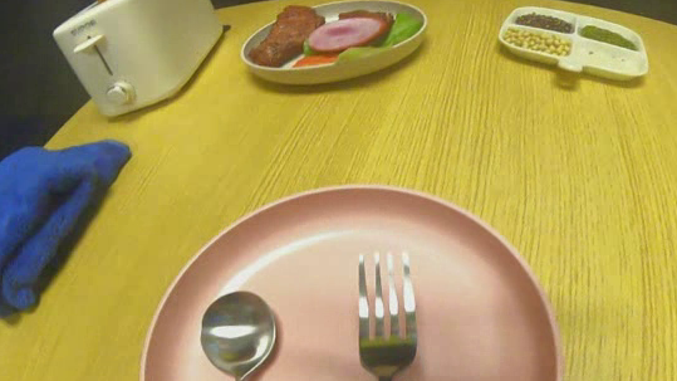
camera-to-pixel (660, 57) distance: 44.2 cm
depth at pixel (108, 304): 31.6 cm
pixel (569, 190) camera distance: 31.3 cm
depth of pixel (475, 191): 33.0 cm
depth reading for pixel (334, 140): 41.2 cm
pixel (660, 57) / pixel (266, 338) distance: 64.8 cm
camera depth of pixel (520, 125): 38.1 cm
